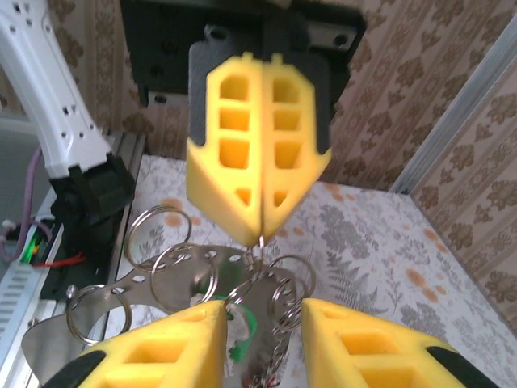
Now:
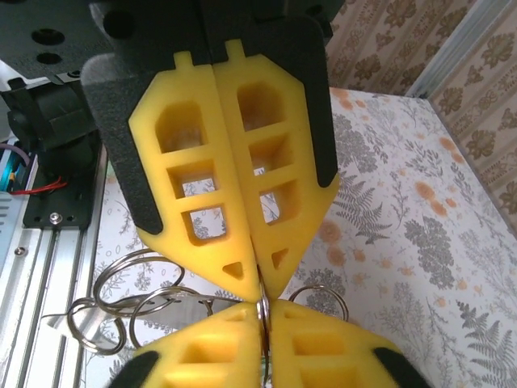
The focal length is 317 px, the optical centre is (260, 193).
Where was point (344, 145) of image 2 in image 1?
[338, 233]
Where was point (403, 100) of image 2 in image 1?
[387, 195]
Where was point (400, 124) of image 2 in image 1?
[387, 216]
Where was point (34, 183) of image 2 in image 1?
[55, 257]
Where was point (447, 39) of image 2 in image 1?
[420, 146]
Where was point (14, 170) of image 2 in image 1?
[36, 244]
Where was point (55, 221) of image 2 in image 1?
[70, 294]
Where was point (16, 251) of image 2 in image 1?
[30, 323]
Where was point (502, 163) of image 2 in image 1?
[482, 254]
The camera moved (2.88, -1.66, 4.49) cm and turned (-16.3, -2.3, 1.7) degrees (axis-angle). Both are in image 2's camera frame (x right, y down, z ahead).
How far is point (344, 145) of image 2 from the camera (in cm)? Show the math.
Same point in image 1: (338, 233)
Lens distortion: small
Corrected for the turn = (338, 233) rotated by (16.3, 2.3, -1.7) degrees = (352, 140)
Shift in x = 352 - 344 = 8 px, too small to triangulate
Depth: about 60.4 cm
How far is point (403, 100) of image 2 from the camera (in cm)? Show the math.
Same point in image 1: (387, 195)
Lens distortion: small
Corrected for the turn = (387, 195) rotated by (16.3, 2.3, -1.7) degrees = (406, 97)
Shift in x = 406 - 403 = 3 px, too small to triangulate
Depth: about 75.0 cm
